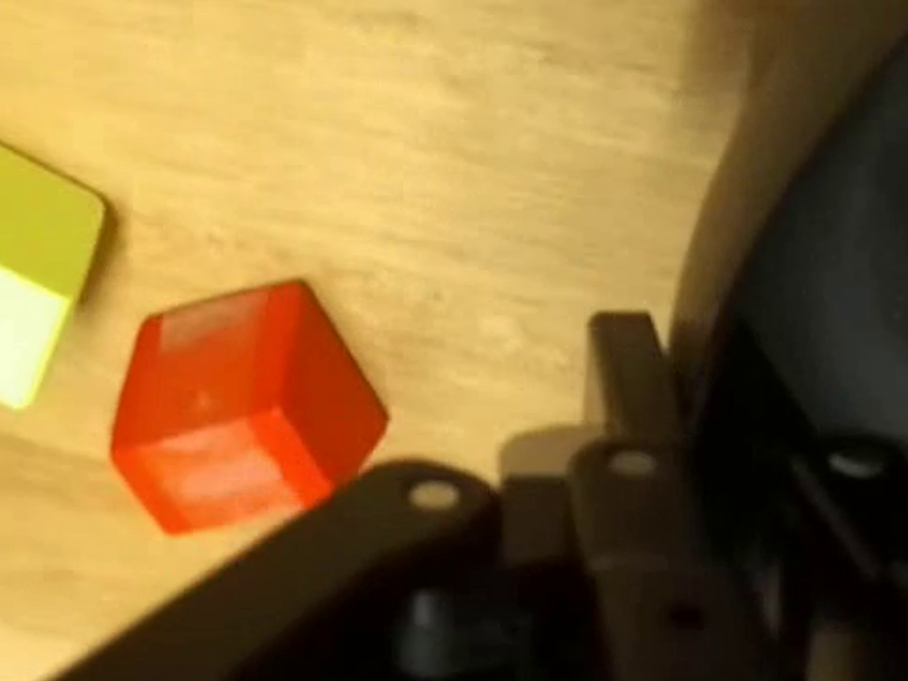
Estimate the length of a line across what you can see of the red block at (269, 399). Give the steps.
Physical size ≈ 5.0 cm
Edge pixels: (111, 440), (364, 376)
Size in pixels = sqrt((364 - 111)^2 + (440 - 376)^2) = 261 px
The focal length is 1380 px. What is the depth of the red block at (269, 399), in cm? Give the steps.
Depth = focal length * physical size / size in pixels = 1380 * 5.0 / 261 = 26.4 cm
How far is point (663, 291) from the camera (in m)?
0.249
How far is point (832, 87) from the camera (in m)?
0.131
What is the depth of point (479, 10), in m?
0.223
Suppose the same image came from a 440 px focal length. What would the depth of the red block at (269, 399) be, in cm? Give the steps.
Depth = focal length * physical size / size in pixels = 440 * 5.0 / 261 = 8.4 cm
